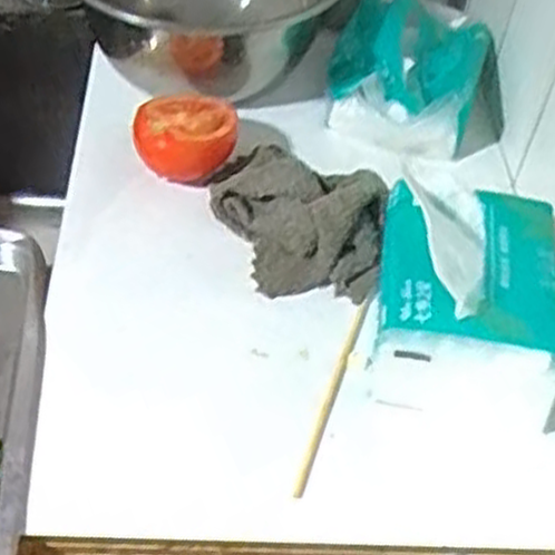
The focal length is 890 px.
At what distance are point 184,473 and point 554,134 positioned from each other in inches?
11.98

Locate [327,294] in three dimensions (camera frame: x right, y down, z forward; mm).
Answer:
(29, 10, 530)

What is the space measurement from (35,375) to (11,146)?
548 mm

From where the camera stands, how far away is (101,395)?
48.8 cm

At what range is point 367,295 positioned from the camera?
1.720 ft

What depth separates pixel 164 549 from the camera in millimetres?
424

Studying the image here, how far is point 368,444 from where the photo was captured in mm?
489

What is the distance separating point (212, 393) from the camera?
495mm

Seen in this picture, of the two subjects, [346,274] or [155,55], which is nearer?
[346,274]

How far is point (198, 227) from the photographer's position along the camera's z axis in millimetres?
549

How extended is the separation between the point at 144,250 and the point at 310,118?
17.1 cm

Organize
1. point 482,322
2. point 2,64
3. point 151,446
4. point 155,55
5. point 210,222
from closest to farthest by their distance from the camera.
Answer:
point 482,322 → point 151,446 → point 210,222 → point 155,55 → point 2,64

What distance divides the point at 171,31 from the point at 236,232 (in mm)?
149

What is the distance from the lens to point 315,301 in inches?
20.76

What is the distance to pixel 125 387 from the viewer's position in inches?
19.32

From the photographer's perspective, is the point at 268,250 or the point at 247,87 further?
the point at 247,87

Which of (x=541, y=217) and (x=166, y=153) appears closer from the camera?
(x=541, y=217)

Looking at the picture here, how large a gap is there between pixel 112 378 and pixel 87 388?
1.5cm

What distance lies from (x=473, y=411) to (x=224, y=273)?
162 millimetres

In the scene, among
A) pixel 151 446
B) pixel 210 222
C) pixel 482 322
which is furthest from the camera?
pixel 210 222

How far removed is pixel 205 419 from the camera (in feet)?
1.628

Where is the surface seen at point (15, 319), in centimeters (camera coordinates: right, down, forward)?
(-15.4, 2.4, 51.2)

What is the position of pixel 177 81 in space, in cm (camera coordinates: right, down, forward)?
(-7.0, -13.7, 62.0)
